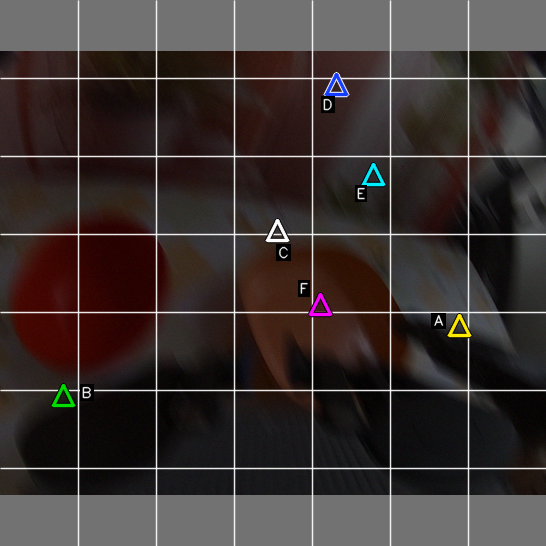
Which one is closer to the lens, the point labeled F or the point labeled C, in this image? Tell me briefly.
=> Closer: the point labeled F
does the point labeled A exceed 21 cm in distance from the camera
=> Yes
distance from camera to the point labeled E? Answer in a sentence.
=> I'd say 43.5 cm.
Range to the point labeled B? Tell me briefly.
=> 13.0 cm.
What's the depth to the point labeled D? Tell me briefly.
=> Roughly 28.1 cm.
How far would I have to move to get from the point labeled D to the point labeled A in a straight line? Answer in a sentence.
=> The distance is about 39.2 cm.
